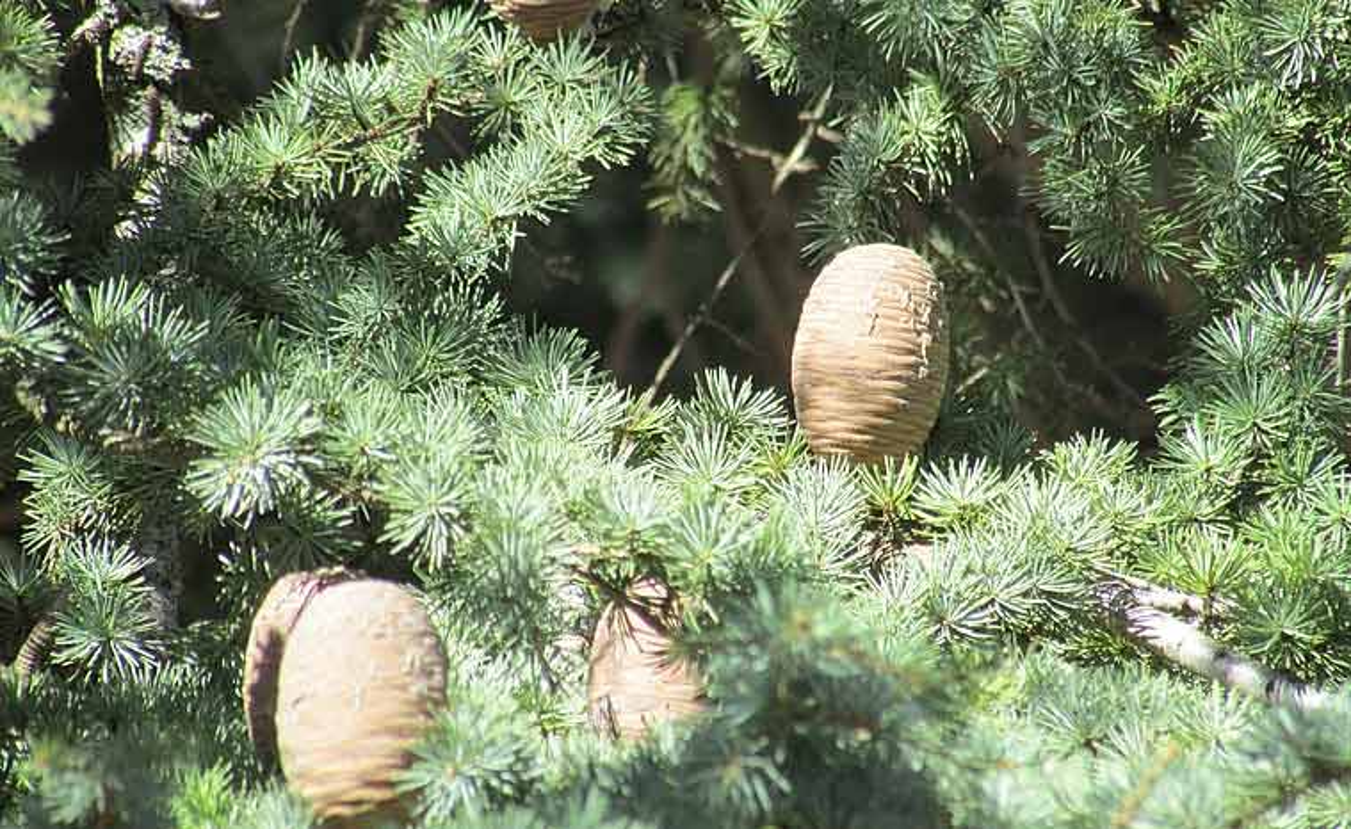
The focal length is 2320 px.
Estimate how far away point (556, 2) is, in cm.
94.1
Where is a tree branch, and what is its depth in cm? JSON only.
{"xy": [1200, 651], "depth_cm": 83.9}
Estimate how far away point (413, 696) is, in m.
0.735
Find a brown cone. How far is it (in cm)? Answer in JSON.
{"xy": [871, 354], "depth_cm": 87.4}
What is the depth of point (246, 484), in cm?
75.1
